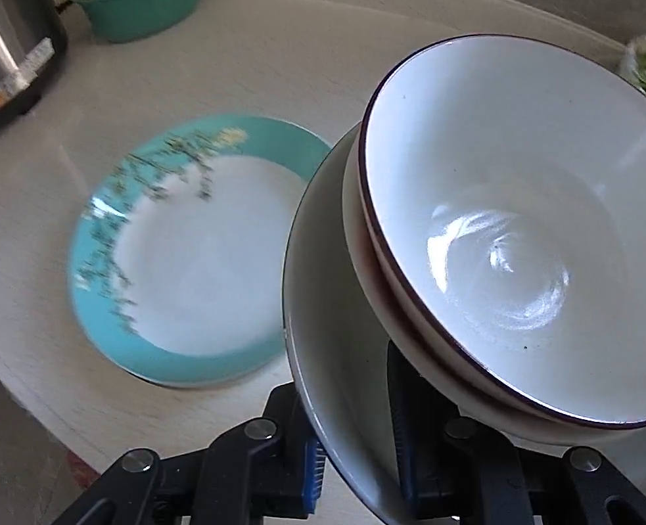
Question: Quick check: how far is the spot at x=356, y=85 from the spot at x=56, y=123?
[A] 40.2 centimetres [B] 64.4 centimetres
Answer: A

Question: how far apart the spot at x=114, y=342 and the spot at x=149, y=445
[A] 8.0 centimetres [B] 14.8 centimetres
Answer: A

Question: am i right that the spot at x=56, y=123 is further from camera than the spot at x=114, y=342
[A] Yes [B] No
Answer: A

